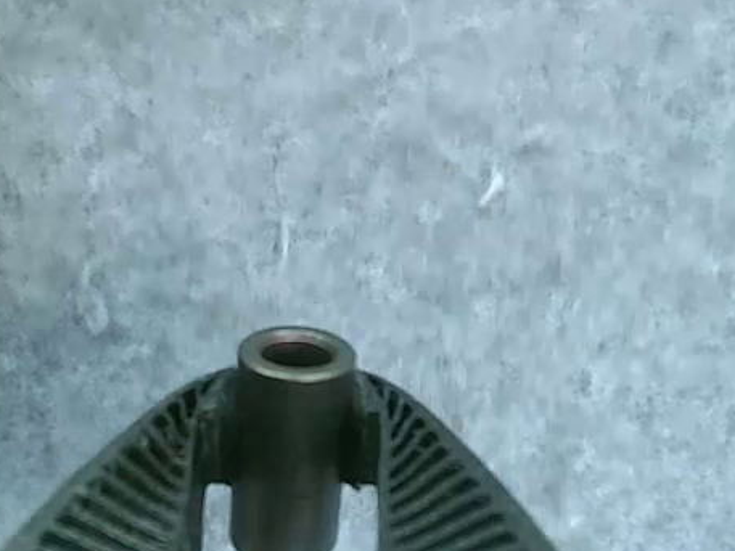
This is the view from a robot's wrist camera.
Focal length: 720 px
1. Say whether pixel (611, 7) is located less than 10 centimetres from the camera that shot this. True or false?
false
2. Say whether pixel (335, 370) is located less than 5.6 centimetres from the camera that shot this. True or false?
false
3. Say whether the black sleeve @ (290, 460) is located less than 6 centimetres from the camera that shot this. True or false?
false
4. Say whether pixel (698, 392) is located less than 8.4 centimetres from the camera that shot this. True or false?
false
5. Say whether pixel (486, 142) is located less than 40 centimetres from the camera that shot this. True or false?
true
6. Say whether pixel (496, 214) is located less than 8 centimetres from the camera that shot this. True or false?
false
